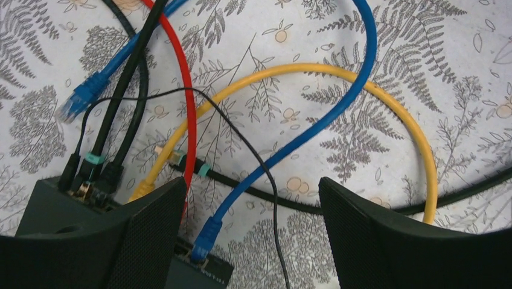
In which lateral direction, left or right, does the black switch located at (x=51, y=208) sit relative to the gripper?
left

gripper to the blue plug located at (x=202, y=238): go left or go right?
left

